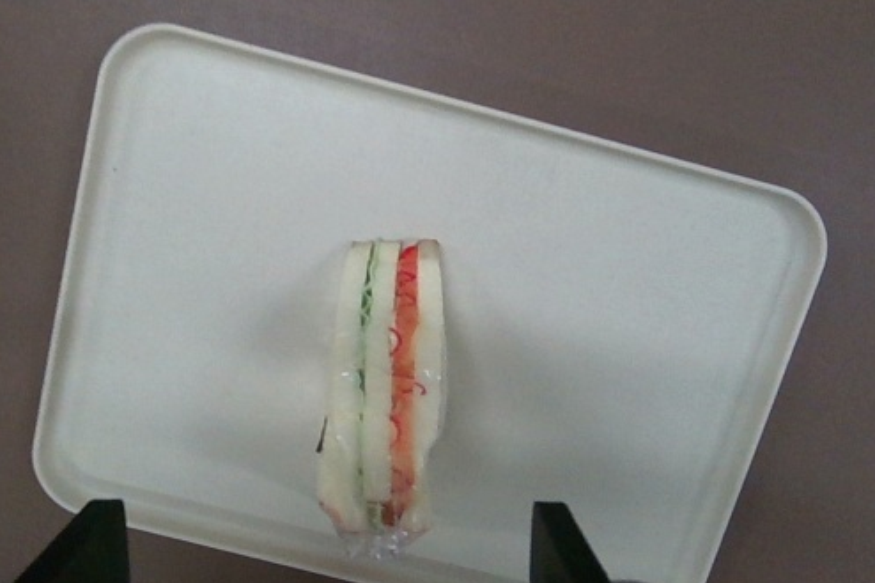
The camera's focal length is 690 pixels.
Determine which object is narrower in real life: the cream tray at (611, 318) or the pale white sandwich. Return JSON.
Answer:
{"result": "pale white sandwich"}
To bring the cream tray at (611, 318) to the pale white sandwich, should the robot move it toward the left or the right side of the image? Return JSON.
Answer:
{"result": "left"}
